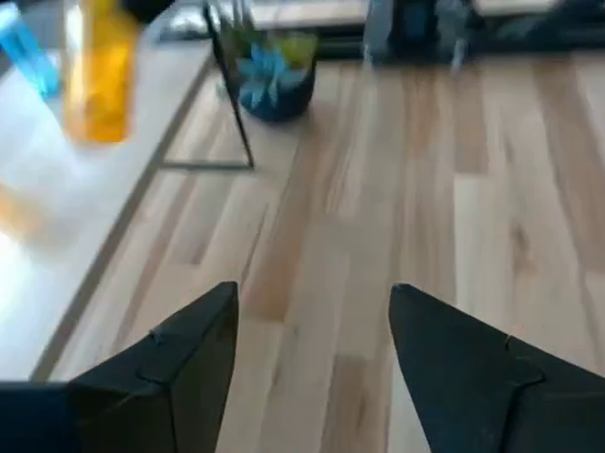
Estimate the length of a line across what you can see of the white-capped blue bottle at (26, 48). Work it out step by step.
Real size ≈ 2.4 cm
Endpoints: (10, 59), (37, 42)
Size in the image = sqrt((37 - 10)^2 + (59 - 42)^2) = 32 px
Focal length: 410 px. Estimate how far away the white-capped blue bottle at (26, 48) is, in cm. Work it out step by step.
Depth = focal length * real size / size in the image = 410 * 2.4 / 32 = 30.8 cm
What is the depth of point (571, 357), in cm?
28.2
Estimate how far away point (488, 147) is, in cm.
41.1
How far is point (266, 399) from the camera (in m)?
0.30
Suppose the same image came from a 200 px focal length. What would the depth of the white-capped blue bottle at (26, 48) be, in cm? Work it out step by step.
Depth = focal length * real size / size in the image = 200 * 2.4 / 32 = 15.0 cm
